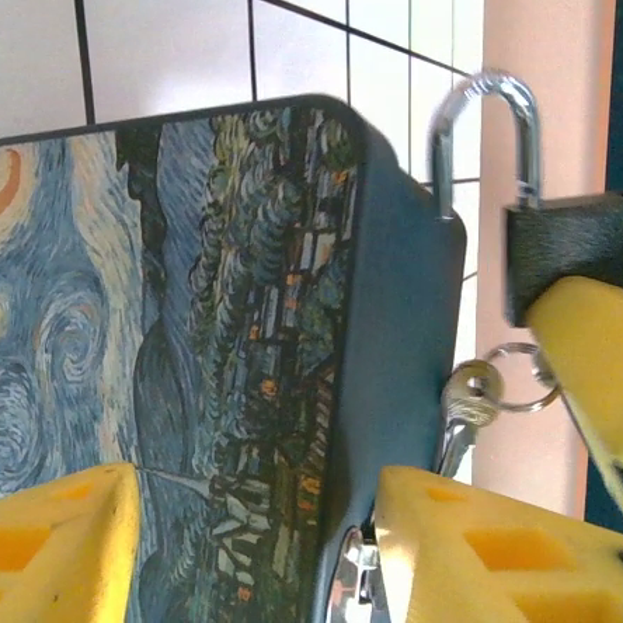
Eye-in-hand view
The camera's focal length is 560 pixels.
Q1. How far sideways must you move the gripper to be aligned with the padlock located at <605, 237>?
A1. right 8.1 centimeters

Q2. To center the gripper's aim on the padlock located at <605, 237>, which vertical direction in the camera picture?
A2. up

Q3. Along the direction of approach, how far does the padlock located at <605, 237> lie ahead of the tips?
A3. 5.1 centimeters

